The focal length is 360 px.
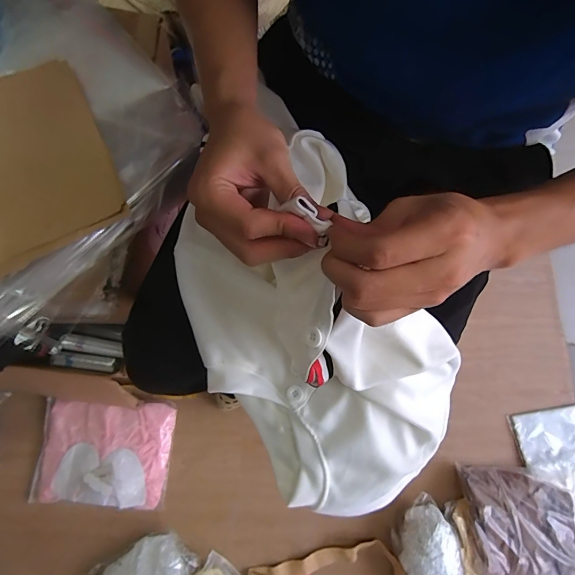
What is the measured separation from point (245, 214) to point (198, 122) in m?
0.32

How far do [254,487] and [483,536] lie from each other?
52.3cm

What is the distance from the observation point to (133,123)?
460mm

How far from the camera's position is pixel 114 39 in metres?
0.47

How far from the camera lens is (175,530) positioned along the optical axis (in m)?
0.83

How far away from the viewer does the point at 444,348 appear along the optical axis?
343 millimetres

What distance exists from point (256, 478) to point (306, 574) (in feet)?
0.75

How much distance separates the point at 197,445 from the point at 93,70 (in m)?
0.81

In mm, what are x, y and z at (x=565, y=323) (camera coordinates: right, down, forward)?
(793, 103, 1029)

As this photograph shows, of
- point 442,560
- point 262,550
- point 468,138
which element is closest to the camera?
point 468,138

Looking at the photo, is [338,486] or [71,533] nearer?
[338,486]

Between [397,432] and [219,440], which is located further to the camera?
[219,440]

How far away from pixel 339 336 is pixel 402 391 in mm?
105

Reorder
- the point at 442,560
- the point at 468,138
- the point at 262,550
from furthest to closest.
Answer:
the point at 262,550 > the point at 442,560 > the point at 468,138

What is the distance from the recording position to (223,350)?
38.3 centimetres

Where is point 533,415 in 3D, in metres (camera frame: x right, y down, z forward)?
(0.630, 0.329, 0.925)

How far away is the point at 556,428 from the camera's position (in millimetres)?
917

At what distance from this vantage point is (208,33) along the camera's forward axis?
0.956ft

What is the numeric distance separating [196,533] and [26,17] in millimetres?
994

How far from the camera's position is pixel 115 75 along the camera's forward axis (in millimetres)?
461

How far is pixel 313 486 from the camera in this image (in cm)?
37.3

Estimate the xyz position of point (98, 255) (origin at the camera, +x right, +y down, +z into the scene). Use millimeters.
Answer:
(-219, -37, 418)

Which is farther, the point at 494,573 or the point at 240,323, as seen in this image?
the point at 494,573
